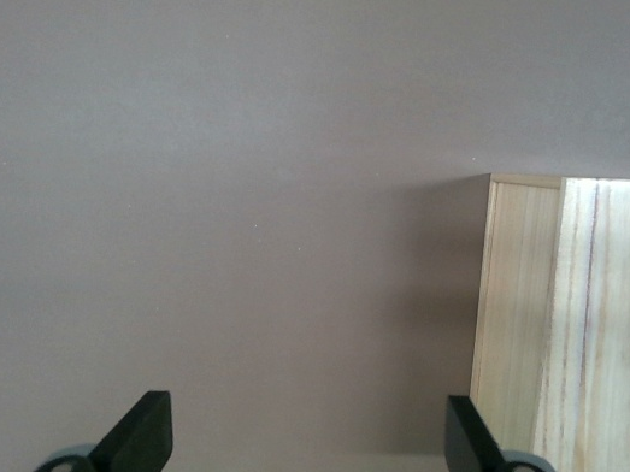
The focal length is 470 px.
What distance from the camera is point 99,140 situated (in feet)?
2.08

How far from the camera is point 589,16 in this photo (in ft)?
1.89

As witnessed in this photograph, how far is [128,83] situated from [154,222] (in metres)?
0.18

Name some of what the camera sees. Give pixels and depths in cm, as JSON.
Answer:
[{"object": "box", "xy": [606, 338], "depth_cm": 41.5}]

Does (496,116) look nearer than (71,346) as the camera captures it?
Yes

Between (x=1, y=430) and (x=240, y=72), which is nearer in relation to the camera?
(x=240, y=72)

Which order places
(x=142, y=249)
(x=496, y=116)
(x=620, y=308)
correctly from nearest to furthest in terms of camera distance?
(x=620, y=308), (x=496, y=116), (x=142, y=249)

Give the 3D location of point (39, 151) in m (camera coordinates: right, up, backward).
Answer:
(-0.368, 0.113, -0.642)

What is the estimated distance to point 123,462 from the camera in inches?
4.77

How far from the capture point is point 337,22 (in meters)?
0.60

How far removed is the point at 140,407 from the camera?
145 millimetres

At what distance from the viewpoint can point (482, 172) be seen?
2.001ft

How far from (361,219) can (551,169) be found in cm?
26.0

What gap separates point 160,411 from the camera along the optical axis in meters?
0.15

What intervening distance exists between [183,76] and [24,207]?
0.28 m

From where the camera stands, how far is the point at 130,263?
2.156 ft

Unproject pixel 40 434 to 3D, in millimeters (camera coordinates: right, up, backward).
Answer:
(-406, -294, -701)

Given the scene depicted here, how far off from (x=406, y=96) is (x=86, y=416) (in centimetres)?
64.3
